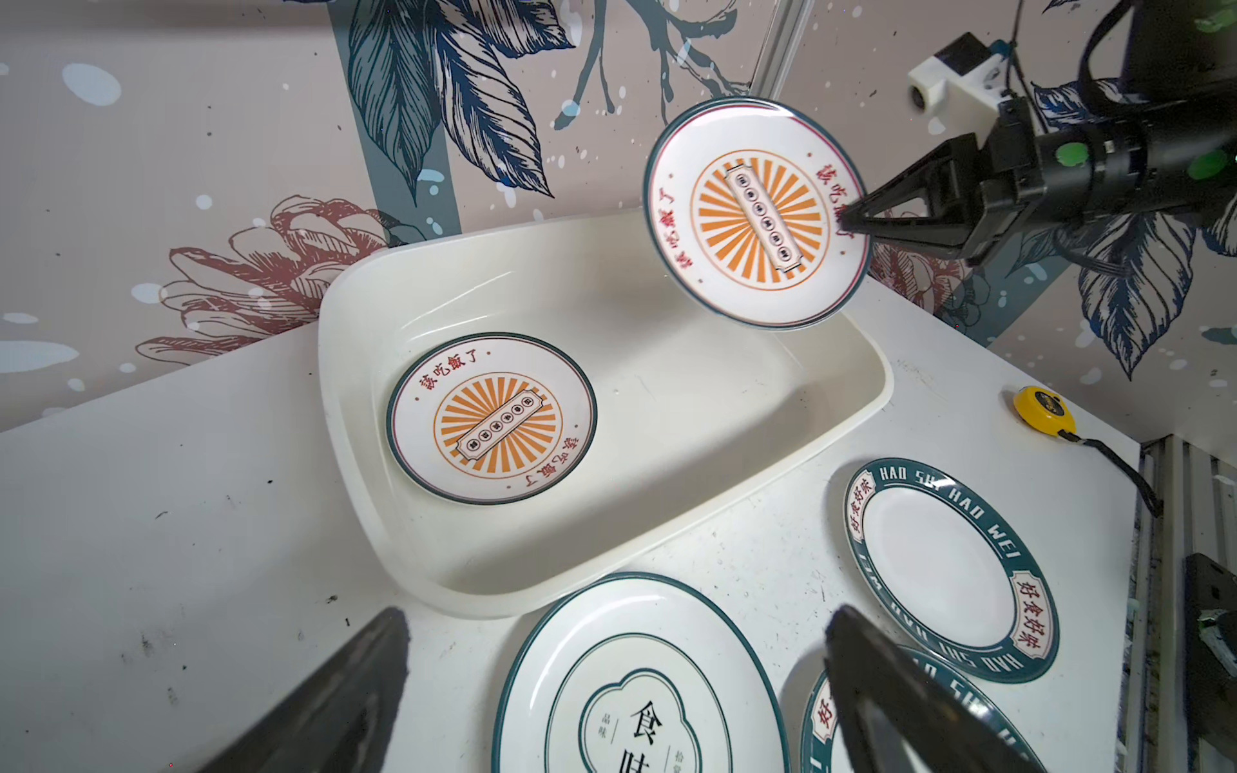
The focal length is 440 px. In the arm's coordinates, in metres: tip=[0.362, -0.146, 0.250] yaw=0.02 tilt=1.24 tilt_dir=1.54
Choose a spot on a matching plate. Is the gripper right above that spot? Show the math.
Matching plate: pixel (638, 683)
Going straight down, the gripper lands at: (555, 756)
Gap right in the picture ≈ 0.052 m
Gap up in the picture ≈ 0.036 m
Picture right, in the arm's axes = (cos(yaw), sin(yaw)) = (cos(0.02), sin(0.02)) = (1.000, 0.020)
Picture up, in the arm's axes = (-sin(yaw), cos(yaw)) = (-0.020, 1.000)
Move = gap right × picture right + gap up × picture up = 0.052 × (1.000, 0.020) + 0.036 × (-0.020, 1.000) = (0.051, 0.037) m
New position = tip + move = (0.362, -0.146) + (0.051, 0.037) = (0.413, -0.109) m
Distance to move = √(0.051² + 0.037²) = 0.063 m
Lined up (within 0.02 m)? 0.063 ≥ 0.02, so no
